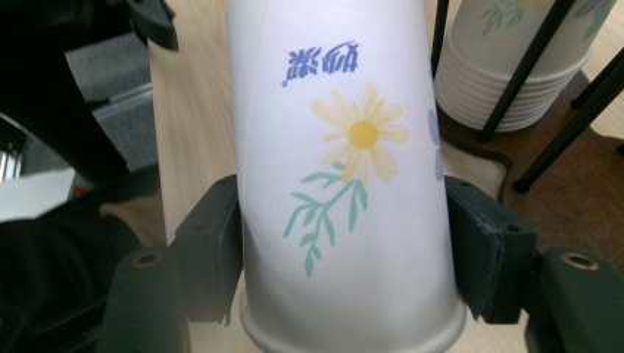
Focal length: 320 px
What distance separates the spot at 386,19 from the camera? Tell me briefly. Depth: 0.060 m.
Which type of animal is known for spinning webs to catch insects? Spiders are known for spinning webs to catch insects.
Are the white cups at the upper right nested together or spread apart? The white cups at the upper right are nested together in a stack.
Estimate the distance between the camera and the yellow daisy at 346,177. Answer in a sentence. It's about 0.056 m away.
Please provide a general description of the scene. A dark gripper holds a white paper cup decorated with a yellow flower, green leaves and blue lettering. Behind it are a light wood-toned surface, more white cups and thin black bars over a brown surface. Dark objects and a grey floor area are visible on the left.
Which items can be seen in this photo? The photo shows white paper cups with floral designs, dark gripper fingers, a light wood-toned surface, thin black bars and a brown surface.
